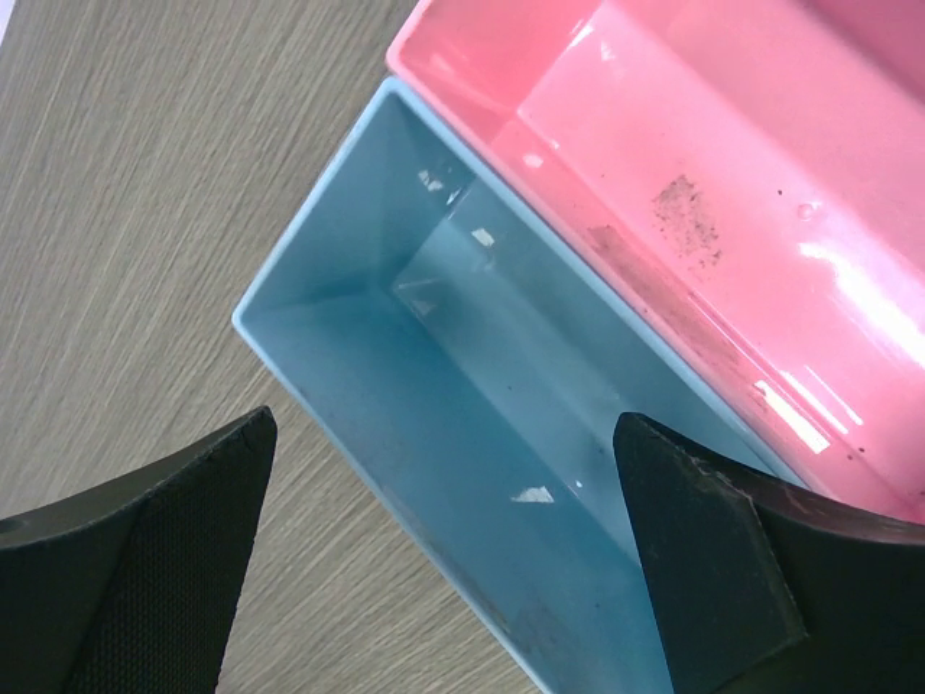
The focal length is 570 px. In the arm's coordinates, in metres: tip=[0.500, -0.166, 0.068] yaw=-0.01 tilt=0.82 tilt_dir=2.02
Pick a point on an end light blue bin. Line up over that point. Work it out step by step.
End light blue bin: pixel (464, 357)
Spot straight below the gripper: (506, 386)
Gap right in the picture ≈ -0.015 m
Gap up in the picture ≈ 0.009 m
Picture right, in the arm's axes = (cos(yaw), sin(yaw)) = (cos(-0.01), sin(-0.01)) = (1.000, -0.010)
Picture up, in the arm's axes = (-sin(yaw), cos(yaw)) = (0.010, 1.000)
Move = gap right * picture right + gap up * picture up = -0.015 * (1.000, -0.010) + 0.009 * (0.010, 1.000) = (-0.015, 0.009) m
Target = tip + move = (0.500, -0.166) + (-0.015, 0.009) = (0.485, -0.157) m
Length of the move = sqrt((-0.015)^2 + 0.009^2) = 0.017 m
Lined up before moving (within 0.02 m)? 0.017 < 0.02, so yes
